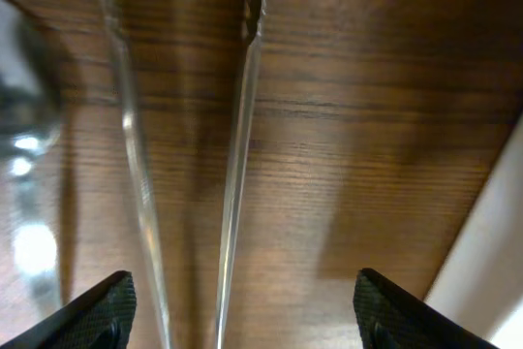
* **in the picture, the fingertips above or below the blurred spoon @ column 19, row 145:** below
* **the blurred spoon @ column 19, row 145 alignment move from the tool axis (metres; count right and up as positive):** [-0.073, 0.036]
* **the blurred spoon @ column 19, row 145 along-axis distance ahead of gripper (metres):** 0.024
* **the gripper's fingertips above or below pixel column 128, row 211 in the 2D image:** below
